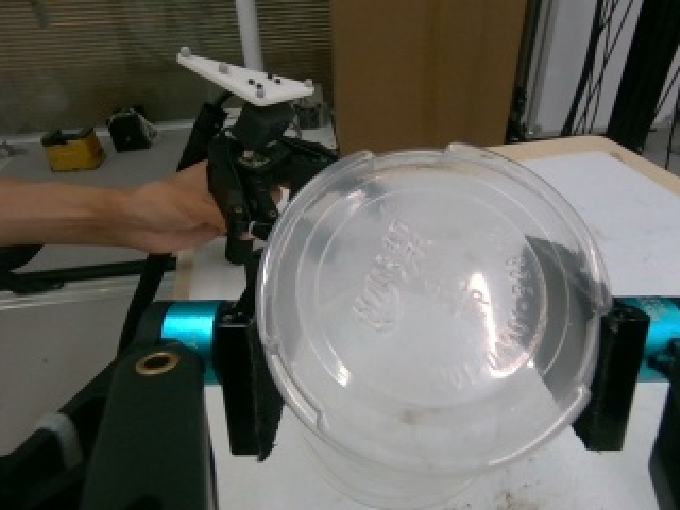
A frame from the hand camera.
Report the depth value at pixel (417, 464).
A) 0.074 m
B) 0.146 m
A) 0.074 m
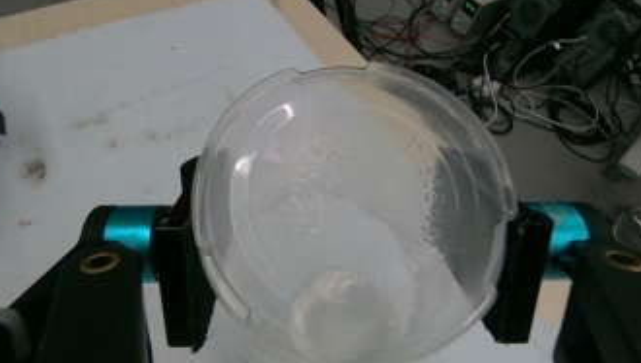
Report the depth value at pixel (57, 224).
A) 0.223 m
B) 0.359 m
B) 0.359 m
